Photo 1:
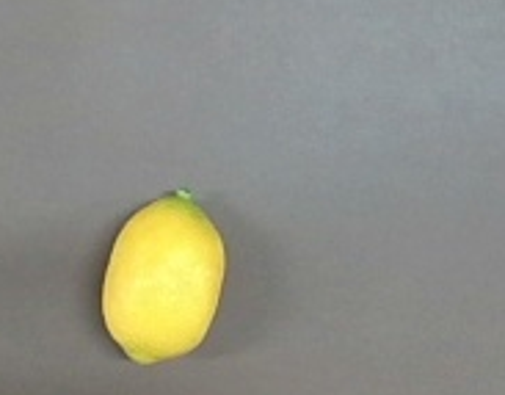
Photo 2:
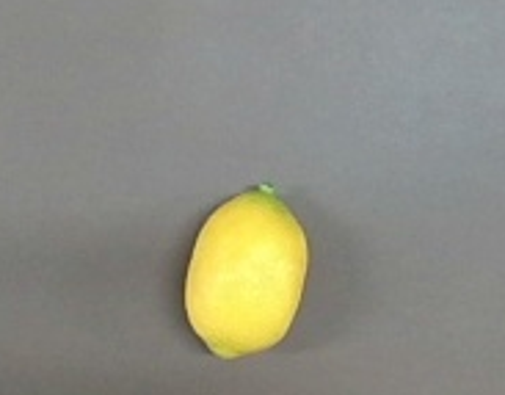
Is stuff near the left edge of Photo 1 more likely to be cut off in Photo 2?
No
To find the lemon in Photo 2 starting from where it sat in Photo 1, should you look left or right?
Right
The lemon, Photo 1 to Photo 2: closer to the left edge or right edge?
Right edge
